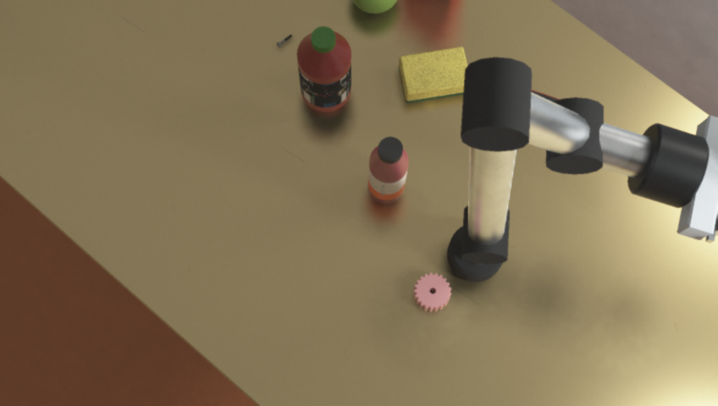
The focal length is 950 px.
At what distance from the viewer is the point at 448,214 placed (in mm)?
1255

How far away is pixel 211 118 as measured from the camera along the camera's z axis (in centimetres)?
129.2

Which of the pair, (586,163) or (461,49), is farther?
(461,49)

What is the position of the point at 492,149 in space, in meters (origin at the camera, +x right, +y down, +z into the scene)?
(0.111, -0.045, 0.786)

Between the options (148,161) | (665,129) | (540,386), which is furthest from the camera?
(148,161)

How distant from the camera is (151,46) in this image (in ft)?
4.341

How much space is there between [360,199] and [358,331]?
0.177m

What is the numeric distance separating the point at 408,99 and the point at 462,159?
0.361 ft

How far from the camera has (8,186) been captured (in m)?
2.122

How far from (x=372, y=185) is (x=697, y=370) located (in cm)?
47.3

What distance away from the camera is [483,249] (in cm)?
110.4

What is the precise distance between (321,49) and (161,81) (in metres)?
0.271

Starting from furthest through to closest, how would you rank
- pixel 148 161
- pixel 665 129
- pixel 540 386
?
pixel 148 161, pixel 540 386, pixel 665 129

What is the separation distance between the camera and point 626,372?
119.6 centimetres

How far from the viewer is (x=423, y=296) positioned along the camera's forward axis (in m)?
1.203

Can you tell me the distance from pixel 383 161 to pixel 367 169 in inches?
5.46

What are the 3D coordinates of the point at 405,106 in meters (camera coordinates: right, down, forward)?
(0.064, -0.133, 1.301)

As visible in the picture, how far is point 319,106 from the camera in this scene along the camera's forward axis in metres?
1.283

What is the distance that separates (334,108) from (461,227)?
0.241 m

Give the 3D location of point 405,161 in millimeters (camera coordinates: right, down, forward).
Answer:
(58, -50, 1161)

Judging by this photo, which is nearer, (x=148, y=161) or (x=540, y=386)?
(x=540, y=386)

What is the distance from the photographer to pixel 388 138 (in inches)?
44.58

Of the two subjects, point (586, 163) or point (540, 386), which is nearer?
point (586, 163)
